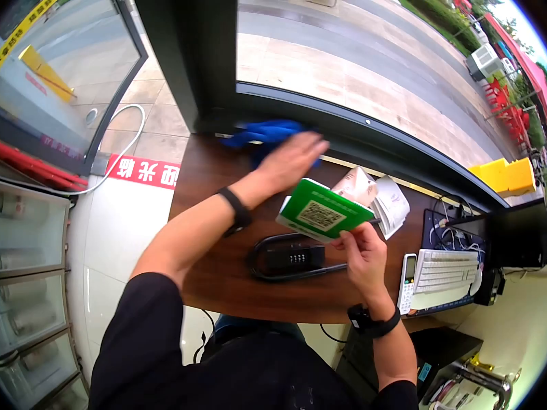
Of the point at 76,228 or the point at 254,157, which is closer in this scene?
the point at 254,157

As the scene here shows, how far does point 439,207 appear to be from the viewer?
1.770 ft

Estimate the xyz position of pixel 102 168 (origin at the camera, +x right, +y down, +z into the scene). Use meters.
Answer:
(-1.242, -0.271, 1.144)

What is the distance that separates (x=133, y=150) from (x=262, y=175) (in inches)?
56.12

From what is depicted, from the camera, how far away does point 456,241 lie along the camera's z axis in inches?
20.98

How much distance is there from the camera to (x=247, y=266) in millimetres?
425

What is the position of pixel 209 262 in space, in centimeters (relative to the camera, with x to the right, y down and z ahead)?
(-13.1, 11.8, 40.7)

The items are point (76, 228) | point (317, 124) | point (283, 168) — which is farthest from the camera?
point (76, 228)

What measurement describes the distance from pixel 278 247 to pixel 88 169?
1.586 meters

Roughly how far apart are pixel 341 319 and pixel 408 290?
0.705 ft

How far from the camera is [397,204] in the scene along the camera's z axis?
19.20 inches

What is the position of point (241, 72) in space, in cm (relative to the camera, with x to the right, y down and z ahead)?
(-26.8, -117.0, 157.0)

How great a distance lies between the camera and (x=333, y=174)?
1.578ft

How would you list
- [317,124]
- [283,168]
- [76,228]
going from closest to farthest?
1. [283,168]
2. [317,124]
3. [76,228]

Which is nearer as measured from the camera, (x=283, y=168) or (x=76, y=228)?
(x=283, y=168)

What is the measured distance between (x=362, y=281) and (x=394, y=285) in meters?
0.296

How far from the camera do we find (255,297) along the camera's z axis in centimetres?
42.3

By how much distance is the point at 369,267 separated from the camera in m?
0.283

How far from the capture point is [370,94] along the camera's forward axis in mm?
1738

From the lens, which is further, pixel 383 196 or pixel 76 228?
pixel 76 228

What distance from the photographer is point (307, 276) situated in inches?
17.34

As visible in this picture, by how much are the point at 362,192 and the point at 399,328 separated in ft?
0.948

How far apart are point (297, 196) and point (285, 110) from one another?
9.69 inches
